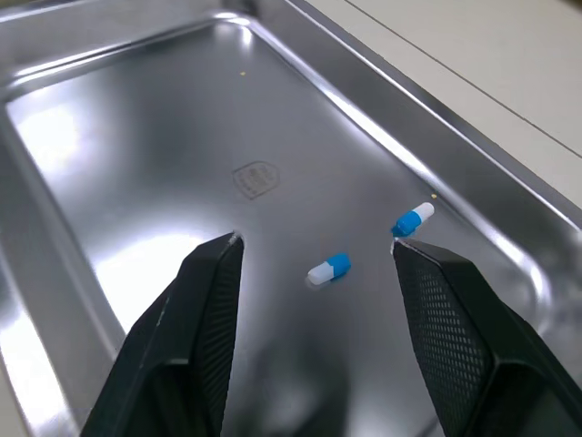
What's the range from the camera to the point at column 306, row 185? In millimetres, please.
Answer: Around 177 mm.
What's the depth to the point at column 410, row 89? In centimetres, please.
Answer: It's about 18.9 cm away.
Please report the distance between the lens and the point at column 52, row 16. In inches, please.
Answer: The camera is 7.6 in from the point at column 52, row 16.
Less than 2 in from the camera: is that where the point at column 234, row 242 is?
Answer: No.
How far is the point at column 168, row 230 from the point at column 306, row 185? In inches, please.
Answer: roughly 2.7 in
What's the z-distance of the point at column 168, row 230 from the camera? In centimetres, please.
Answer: 15.4 cm.
